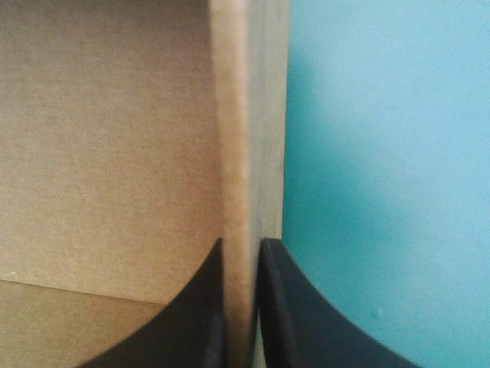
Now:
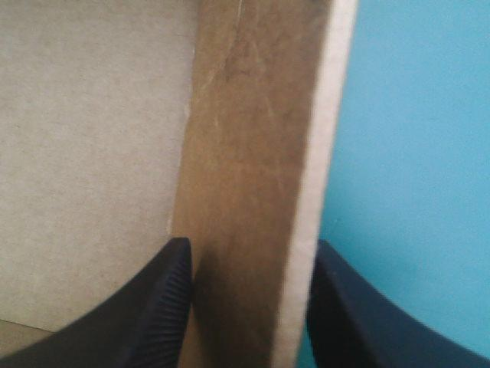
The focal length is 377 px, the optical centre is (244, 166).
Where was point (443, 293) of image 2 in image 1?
[407, 246]
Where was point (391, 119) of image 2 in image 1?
[364, 103]
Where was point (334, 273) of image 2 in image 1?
on the gripper
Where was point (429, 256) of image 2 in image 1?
[396, 217]
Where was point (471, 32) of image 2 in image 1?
[435, 21]
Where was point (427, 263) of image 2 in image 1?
[394, 223]
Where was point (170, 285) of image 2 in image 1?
on the gripper
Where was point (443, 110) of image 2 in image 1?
[409, 92]
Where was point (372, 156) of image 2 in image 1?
[348, 135]
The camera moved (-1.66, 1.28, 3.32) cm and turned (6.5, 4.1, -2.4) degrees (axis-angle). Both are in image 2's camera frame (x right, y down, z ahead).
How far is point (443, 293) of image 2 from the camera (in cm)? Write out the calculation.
Match in image 1: (407, 246)
Lens distortion: small
Without the rotation = (407, 246) rotated by (-6.5, -4.1, 2.4) degrees = (376, 295)
Disparity in x = 376 − 443 = -67 px
Pixels from centre = 376 − 244 = 132 px
Depth = (focal length × move right − pixels from centre × move ahead) / disparity = (377 × (-1.66) − 132 × 3.32) / (-67) = (-625.82 − 438.24) / (-67) = -1064.06 / (-67) = 15.9 cm
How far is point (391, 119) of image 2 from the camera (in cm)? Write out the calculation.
Match in image 1: (364, 103)
Lens distortion: small
Without the rotation = (364, 103) rotated by (-6.5, -4.1, 2.4) degrees = (335, 151)
Disparity in x = 335 − 391 = -56 px
Pixels from centre = 335 − 244 = 91 px
Depth = (focal length × move right − pixels from centre × move ahead) / disparity = (377 × (-1.66) − 91 × 3.32) / (-56) = (-625.82 − 302.12) / (-56) = -927.94 / (-56) = 16.6 cm
